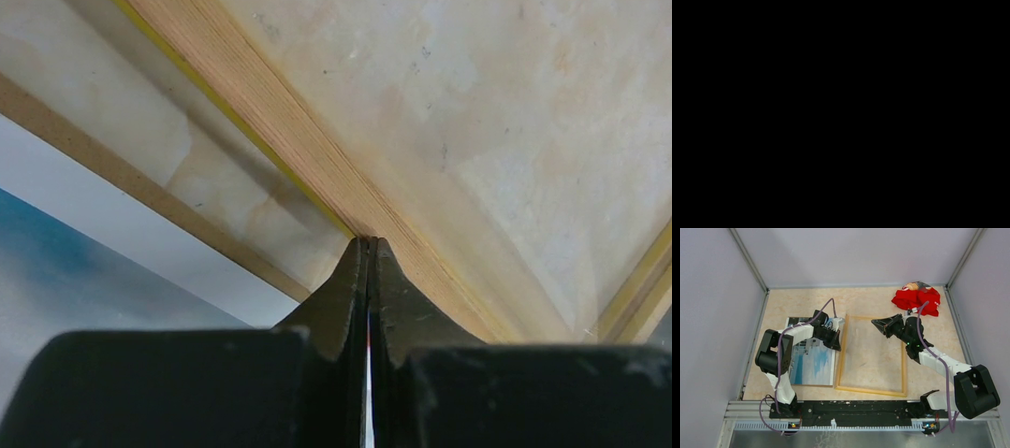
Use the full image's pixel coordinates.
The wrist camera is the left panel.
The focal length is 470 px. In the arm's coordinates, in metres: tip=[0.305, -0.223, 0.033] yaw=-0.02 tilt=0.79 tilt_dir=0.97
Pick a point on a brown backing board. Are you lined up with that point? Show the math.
Brown backing board: pixel (68, 138)
Spot straight below the gripper: (343, 234)
Error right in the picture ≈ -0.079 m
Error up in the picture ≈ 0.038 m
Picture right, in the arm's axes = (cos(yaw), sin(yaw)) = (cos(-0.02), sin(-0.02)) = (1.000, -0.020)
Picture up, in the arm's axes = (-sin(yaw), cos(yaw)) = (0.020, 1.000)
Move = error right * picture right + error up * picture up = -0.079 * (1.000, -0.020) + 0.038 * (0.020, 1.000) = (-0.078, 0.040) m
Target = tip + move = (0.305, -0.223) + (-0.078, 0.040) = (0.227, -0.183) m
Distance to move = sqrt((-0.078)^2 + 0.040^2) = 0.088 m
Lined up (within 0.02 m)? 0.088 >= 0.02, so no
